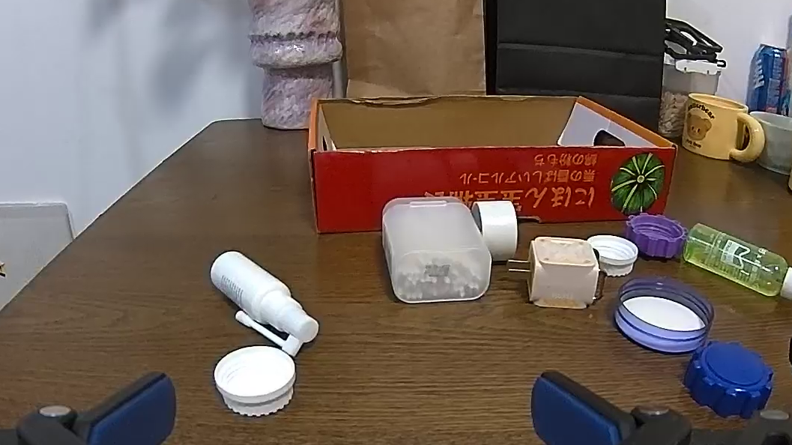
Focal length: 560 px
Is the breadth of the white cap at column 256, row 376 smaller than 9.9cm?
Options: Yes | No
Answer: Yes
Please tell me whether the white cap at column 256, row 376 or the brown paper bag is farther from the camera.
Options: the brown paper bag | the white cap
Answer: the brown paper bag
